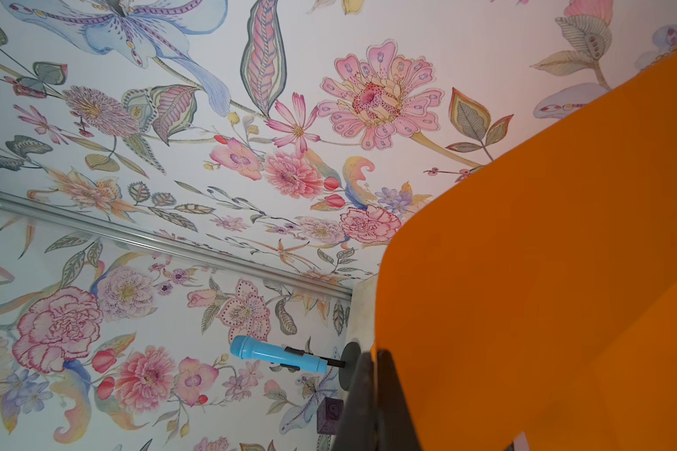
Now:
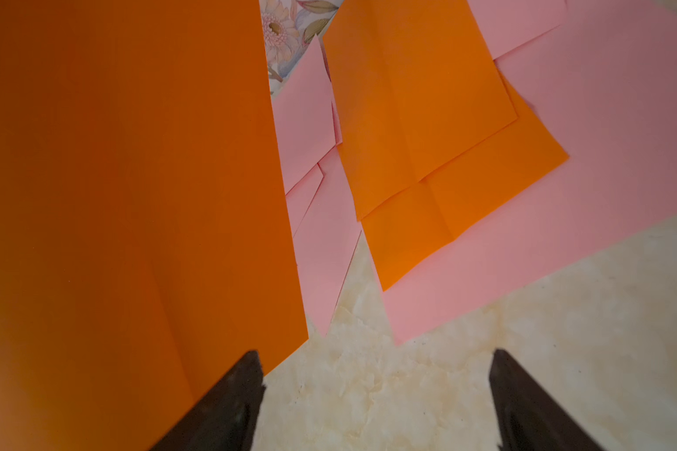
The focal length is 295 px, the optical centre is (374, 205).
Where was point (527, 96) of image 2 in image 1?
out of view
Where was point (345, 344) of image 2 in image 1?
out of view
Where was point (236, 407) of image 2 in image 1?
on the gripper
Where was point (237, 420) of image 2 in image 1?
on the gripper
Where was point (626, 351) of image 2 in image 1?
out of view
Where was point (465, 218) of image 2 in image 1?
out of view
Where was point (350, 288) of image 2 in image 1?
out of view
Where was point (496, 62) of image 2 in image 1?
out of view
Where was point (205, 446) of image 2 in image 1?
on the gripper
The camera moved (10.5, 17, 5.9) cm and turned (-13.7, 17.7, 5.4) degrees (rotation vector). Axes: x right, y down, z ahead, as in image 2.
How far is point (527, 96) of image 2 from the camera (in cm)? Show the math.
Same point in image 1: out of view, so can't triangulate
Estimated depth ≈ 22.9 cm
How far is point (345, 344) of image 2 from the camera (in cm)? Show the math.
Same point in image 1: out of view, so can't triangulate
Estimated depth ≈ 35.7 cm
